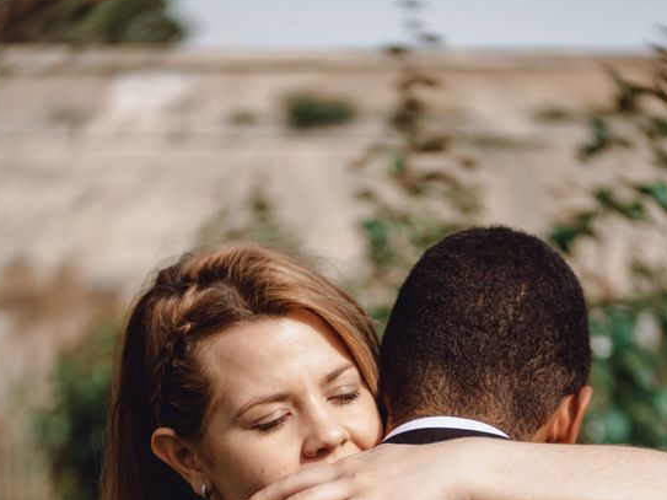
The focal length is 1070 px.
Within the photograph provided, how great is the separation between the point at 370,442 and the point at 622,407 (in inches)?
70.9

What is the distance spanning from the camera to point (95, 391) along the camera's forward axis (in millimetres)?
6778

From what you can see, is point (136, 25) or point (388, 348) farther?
point (136, 25)

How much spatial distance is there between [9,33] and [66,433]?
492cm

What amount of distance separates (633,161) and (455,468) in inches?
84.4

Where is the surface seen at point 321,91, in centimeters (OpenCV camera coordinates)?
(-30, -386, 2604)

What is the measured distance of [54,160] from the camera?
26.4 meters

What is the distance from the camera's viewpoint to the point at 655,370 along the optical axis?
3.70m

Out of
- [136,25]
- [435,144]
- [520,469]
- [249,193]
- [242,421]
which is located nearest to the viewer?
[520,469]

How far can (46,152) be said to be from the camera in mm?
26413

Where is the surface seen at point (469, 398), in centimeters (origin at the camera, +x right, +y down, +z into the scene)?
(25, 27, 193)

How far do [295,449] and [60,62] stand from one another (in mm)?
1099

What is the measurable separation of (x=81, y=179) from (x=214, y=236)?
67.4 feet

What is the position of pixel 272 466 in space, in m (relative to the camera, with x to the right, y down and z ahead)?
(-0.12, 0.43, 2.14)

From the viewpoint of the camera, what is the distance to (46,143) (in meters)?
26.7

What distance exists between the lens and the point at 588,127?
12.9 feet

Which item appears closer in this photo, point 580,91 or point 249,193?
point 249,193

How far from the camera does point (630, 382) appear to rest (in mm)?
3734

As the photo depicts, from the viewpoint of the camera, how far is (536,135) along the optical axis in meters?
27.1

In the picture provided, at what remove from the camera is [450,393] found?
75.9 inches

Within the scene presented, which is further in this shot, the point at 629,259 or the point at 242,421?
the point at 629,259

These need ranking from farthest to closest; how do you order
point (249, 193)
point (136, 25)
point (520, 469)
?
point (249, 193) → point (136, 25) → point (520, 469)

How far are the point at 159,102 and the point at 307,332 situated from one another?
25.0m
